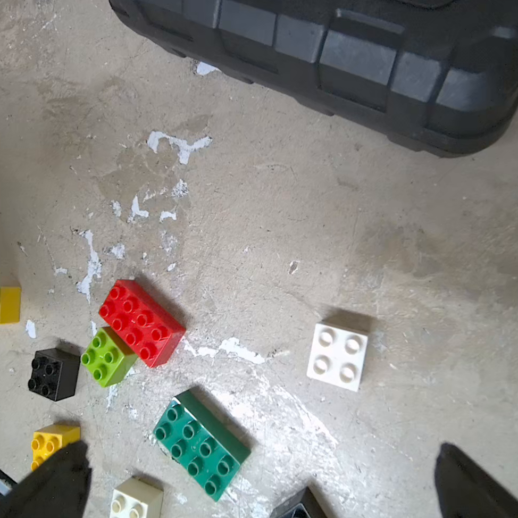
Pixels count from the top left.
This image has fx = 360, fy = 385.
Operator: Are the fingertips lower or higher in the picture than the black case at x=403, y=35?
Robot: Lower.
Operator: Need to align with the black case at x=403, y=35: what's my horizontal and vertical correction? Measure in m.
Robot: right 0.066, up 0.101
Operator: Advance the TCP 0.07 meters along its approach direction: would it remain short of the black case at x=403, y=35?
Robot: Yes.
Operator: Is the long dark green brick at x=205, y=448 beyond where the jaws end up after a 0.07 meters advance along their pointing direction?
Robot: Yes.
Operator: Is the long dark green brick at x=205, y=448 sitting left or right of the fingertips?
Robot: left
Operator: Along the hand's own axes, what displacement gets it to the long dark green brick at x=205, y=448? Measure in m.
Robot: left 0.035, down 0.127, forward 0.103
